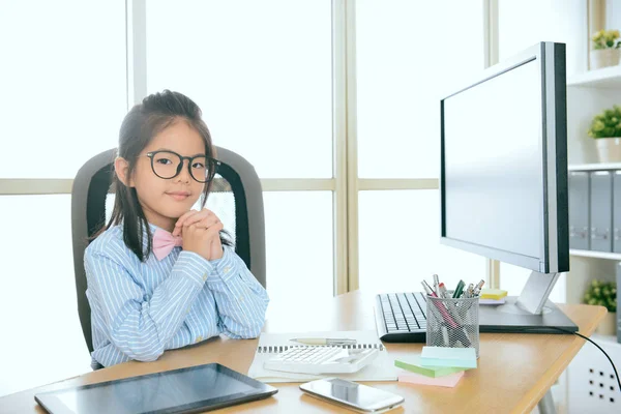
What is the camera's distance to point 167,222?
117cm

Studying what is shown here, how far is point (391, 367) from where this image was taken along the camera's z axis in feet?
2.98

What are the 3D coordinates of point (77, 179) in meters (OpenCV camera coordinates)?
(-0.48, -0.06, 1.23)

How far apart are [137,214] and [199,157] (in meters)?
0.16

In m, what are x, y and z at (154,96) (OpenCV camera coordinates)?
(-0.31, -0.22, 1.19)

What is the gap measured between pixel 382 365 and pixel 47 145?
1.25 m

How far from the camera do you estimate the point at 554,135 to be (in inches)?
40.3

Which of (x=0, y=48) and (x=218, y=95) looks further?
(x=218, y=95)

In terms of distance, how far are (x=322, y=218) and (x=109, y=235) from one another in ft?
4.62

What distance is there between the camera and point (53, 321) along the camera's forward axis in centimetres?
176

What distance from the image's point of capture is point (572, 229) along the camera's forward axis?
2627mm

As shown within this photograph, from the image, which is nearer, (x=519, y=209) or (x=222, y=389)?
(x=222, y=389)

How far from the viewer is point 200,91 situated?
2051 millimetres

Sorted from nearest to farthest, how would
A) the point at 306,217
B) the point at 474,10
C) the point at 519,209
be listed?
the point at 519,209
the point at 306,217
the point at 474,10

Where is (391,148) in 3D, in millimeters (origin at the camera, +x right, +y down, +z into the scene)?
(358, -257, 2641)

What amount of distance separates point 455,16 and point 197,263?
2262 mm

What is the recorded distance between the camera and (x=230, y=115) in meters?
2.14

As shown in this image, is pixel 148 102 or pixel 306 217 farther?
pixel 306 217

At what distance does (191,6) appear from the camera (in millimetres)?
2029

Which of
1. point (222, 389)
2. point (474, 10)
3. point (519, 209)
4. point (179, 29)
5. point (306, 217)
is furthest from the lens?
point (474, 10)

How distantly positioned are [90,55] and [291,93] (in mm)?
793

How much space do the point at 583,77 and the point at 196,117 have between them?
2.06 meters

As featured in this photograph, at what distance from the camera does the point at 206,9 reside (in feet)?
6.81
